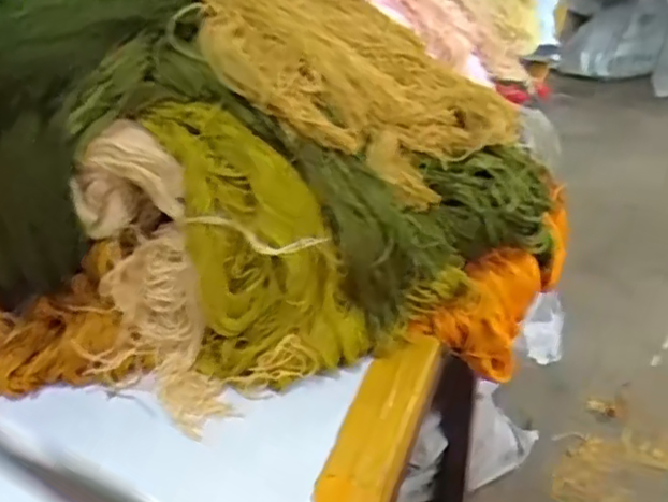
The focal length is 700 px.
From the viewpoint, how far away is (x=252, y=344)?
0.517 metres

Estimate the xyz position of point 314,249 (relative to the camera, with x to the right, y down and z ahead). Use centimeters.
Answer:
(-1.4, -0.1, 49.5)

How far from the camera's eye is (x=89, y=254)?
0.554 meters

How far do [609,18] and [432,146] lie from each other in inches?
93.14

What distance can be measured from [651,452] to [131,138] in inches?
44.27

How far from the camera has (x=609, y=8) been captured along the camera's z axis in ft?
8.639

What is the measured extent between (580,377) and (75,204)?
3.908 feet

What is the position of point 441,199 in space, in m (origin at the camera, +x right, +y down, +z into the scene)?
(0.081, -0.039, 0.526)

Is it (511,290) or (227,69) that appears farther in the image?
(511,290)

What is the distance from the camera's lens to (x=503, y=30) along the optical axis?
81.6cm

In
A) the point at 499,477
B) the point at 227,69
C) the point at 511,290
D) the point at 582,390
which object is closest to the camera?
the point at 227,69

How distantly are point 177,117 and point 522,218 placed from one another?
0.269m

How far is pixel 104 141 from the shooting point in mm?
494

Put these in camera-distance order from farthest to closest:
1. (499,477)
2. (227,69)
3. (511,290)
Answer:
(499,477), (511,290), (227,69)

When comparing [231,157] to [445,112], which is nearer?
[231,157]

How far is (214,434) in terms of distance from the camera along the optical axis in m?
0.489

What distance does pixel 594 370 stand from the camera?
4.782 ft

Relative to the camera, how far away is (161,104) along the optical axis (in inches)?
20.31

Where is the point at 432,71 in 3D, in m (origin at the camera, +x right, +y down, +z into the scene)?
(0.082, -0.150, 0.587)

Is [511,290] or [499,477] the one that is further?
[499,477]

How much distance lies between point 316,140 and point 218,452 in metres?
0.226

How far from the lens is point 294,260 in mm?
487

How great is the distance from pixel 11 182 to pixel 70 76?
0.087 metres
